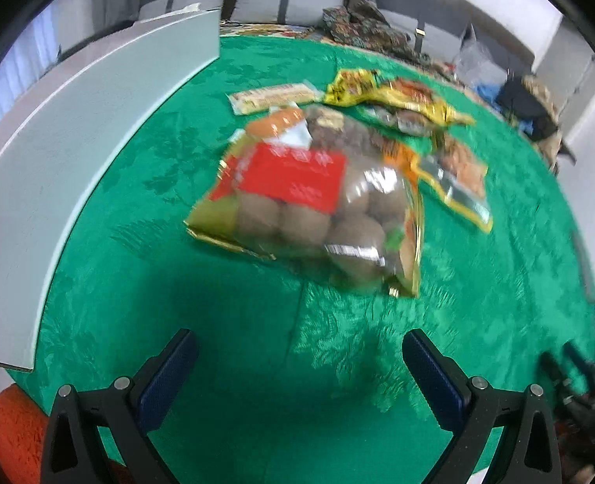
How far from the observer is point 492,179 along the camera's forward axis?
9.82 inches

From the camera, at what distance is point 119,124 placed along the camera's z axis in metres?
0.170

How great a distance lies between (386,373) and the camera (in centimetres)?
12.2

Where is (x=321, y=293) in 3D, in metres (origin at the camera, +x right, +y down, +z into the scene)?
(0.014, 0.031, 0.142)

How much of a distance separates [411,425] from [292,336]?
98mm

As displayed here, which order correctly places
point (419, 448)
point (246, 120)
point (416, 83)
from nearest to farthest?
point (419, 448) < point (246, 120) < point (416, 83)

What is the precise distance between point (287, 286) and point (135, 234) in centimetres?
11.6

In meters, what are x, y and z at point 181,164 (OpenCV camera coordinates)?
(-0.098, -0.068, 0.182)

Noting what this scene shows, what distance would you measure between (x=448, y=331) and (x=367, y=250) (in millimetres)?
100

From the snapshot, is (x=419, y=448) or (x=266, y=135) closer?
(x=419, y=448)

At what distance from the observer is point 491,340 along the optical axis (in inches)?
5.41

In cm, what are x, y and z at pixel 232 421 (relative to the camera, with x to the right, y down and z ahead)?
(-3.5, 9.5, 9.9)

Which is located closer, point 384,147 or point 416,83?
point 384,147

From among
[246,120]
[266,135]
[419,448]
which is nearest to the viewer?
[419,448]

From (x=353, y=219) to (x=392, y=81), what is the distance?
0.336 m

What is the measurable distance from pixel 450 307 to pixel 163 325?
0.194 metres

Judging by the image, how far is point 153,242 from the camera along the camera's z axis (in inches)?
5.69

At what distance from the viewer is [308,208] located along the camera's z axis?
0.110m

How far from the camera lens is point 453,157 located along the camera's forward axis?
19.6cm

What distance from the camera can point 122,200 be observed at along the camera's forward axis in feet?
0.520

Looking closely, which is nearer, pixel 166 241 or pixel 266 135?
pixel 166 241

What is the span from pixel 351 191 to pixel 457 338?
13.1 cm

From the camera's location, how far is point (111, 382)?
0.095 m
